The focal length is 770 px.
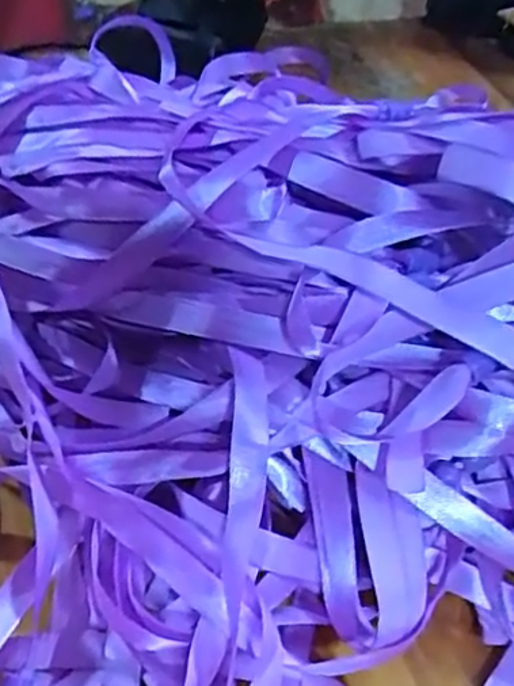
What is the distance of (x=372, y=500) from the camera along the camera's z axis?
0.705 feet

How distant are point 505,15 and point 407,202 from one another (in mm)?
346

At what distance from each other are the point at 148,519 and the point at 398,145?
0.130 m

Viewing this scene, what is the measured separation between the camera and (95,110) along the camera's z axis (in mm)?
271

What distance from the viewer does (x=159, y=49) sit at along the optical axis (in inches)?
15.62

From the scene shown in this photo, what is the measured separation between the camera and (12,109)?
28.5cm

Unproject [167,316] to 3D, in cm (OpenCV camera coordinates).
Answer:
(-2.8, -0.8, 23.7)

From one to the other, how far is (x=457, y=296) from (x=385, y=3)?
386 mm

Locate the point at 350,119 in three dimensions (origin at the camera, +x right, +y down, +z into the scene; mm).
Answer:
(29, -69, 248)

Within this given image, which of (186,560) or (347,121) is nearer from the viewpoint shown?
(186,560)

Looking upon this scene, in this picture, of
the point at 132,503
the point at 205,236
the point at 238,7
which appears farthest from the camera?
the point at 238,7

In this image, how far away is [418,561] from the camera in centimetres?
21.2

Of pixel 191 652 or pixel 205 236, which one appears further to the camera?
pixel 205 236

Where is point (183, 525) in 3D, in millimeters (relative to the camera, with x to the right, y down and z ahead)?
(-20, 50, 209)

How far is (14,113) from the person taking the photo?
28.4 centimetres

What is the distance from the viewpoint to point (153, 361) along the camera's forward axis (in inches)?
9.55

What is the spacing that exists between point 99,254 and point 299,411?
7.9 cm

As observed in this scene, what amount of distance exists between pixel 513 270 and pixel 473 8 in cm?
37.1

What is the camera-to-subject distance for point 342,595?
0.696ft

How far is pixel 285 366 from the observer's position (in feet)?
0.744

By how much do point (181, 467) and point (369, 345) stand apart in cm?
6.4

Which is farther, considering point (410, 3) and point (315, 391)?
point (410, 3)

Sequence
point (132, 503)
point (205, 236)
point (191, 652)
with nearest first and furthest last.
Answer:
point (191, 652)
point (132, 503)
point (205, 236)
